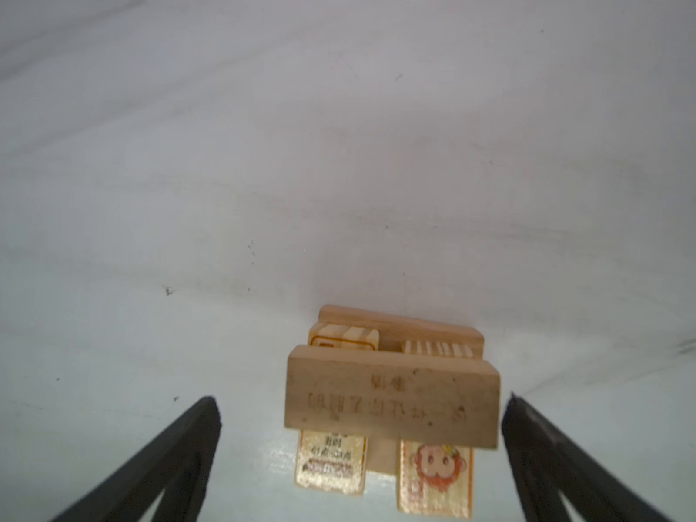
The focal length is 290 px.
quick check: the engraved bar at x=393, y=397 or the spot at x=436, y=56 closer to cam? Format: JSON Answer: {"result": "engraved bar at x=393, y=397"}
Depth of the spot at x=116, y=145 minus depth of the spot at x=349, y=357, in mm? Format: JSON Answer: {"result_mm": 51}
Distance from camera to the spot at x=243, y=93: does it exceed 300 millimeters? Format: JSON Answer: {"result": false}
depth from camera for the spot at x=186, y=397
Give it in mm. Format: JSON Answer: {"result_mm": 160}
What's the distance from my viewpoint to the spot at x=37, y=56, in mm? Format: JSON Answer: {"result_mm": 164}
